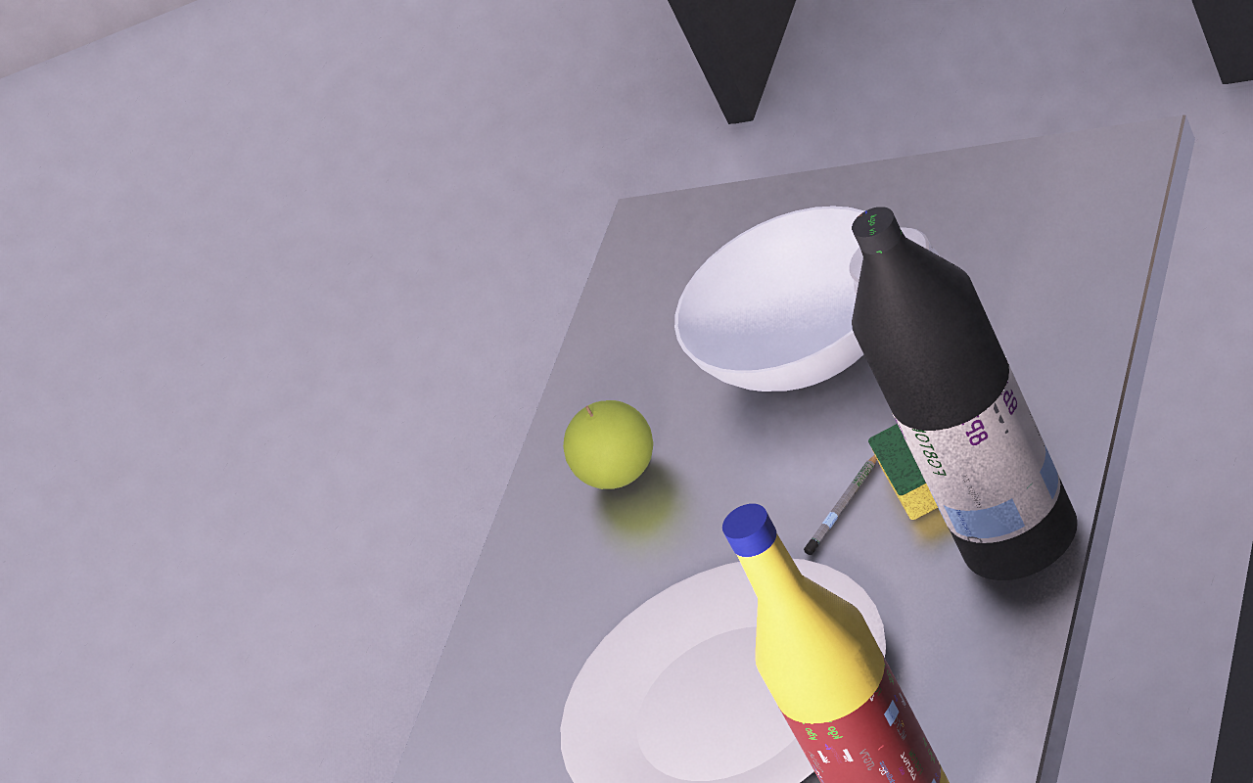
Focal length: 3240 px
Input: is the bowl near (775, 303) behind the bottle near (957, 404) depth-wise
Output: yep
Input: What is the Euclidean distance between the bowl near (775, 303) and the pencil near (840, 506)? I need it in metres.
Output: 0.26 m
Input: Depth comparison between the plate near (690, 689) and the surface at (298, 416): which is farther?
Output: the surface at (298, 416)
